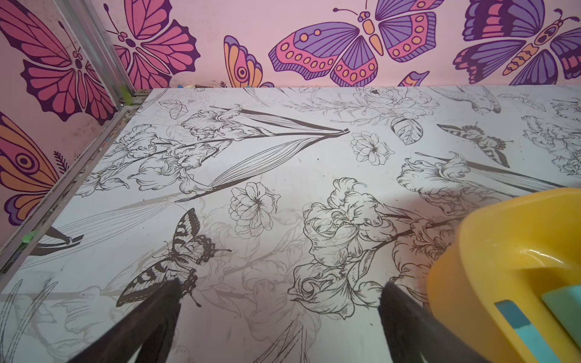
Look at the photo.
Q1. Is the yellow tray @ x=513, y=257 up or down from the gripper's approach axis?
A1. down

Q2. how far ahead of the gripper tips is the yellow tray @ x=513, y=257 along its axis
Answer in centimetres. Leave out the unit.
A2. 7.0

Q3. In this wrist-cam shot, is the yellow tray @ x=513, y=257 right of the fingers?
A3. Yes.

